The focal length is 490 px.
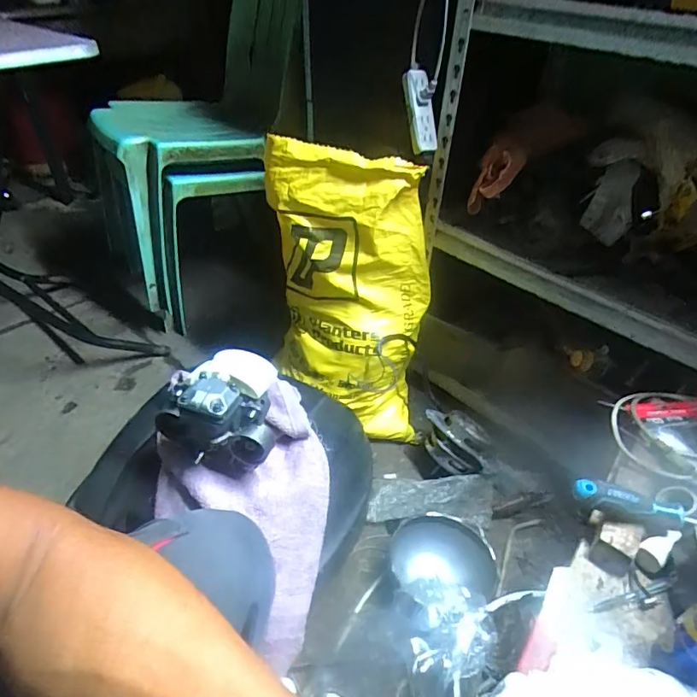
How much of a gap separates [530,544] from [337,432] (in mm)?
469

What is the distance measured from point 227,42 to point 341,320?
1.52 meters

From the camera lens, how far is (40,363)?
49.33 inches

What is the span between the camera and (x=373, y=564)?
0.87 metres

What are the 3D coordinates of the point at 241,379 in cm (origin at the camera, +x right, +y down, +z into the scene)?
(-12.7, 3.7, 58.2)

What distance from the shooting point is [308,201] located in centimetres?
90.1

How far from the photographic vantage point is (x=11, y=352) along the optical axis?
1271 millimetres

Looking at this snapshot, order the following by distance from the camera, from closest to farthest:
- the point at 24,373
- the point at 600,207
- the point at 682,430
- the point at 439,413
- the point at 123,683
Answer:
the point at 123,683
the point at 682,430
the point at 600,207
the point at 439,413
the point at 24,373

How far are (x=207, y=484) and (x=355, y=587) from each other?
1.289ft

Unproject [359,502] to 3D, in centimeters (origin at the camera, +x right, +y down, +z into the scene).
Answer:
(1.5, 22.3, 71.0)

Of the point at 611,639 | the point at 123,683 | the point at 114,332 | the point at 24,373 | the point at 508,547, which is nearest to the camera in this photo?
the point at 123,683

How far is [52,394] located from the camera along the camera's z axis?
117.3 centimetres

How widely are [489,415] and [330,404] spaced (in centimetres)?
46.3

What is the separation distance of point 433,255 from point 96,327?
3.232 ft

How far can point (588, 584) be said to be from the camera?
1.735 feet

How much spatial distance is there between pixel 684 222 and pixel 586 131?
272 mm

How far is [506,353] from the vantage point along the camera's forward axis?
3.295 ft

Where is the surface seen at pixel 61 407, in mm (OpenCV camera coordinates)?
(-673, 139, 1148)

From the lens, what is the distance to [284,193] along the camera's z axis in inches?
36.57

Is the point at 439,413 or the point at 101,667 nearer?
the point at 101,667

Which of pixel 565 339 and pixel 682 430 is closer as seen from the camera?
pixel 682 430

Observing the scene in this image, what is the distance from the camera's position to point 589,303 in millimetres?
839

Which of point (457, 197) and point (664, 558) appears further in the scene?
point (457, 197)
